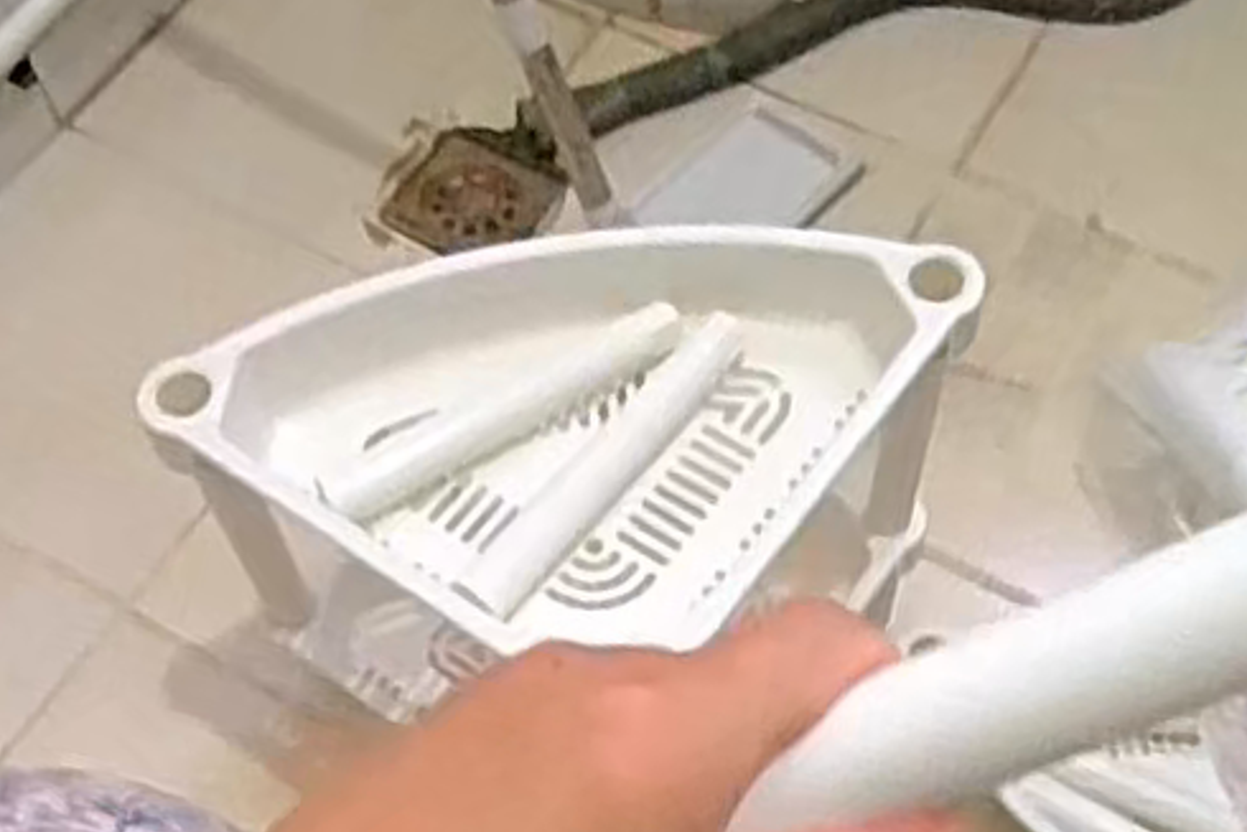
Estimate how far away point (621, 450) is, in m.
0.707
